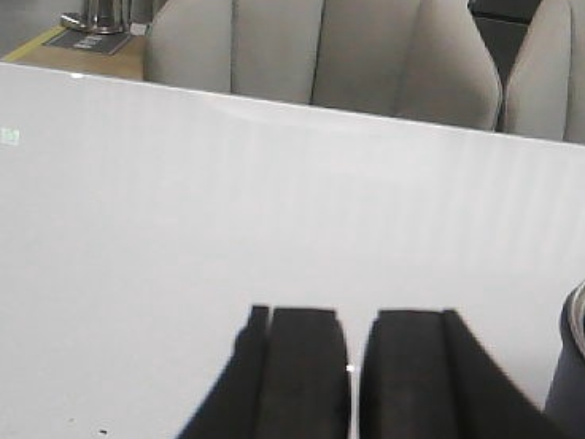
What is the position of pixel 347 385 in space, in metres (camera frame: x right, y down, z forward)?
(0.007, 0.021, 0.099)

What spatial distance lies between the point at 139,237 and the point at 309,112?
13.75 inches

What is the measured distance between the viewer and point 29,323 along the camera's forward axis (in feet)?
1.458

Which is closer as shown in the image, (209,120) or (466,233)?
(466,233)

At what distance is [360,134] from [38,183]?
0.335 meters

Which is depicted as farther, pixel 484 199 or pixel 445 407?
pixel 484 199

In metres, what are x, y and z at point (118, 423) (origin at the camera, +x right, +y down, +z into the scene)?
(-0.081, 0.095, 0.382)

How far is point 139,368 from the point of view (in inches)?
16.51

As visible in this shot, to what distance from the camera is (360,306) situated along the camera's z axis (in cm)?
50.1

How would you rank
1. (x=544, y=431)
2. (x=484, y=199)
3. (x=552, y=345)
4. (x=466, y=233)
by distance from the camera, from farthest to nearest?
(x=484, y=199) → (x=466, y=233) → (x=552, y=345) → (x=544, y=431)

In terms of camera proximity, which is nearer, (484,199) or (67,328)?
(67,328)

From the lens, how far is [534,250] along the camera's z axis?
2.007 feet

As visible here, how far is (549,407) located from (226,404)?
0.306 metres

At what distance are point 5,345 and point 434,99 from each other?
2.542 feet

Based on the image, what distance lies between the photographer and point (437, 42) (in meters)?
1.073

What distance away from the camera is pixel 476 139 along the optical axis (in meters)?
0.844

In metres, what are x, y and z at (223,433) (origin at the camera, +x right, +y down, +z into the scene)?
(-0.007, 0.023, 0.088)

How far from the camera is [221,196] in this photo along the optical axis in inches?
24.56

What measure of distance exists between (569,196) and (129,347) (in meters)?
0.467

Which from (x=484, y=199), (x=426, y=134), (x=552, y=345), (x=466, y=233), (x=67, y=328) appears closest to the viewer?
(x=67, y=328)

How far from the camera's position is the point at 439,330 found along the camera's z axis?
0.353 ft

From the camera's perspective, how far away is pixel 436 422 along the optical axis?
0.092 m

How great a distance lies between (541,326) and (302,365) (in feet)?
1.446
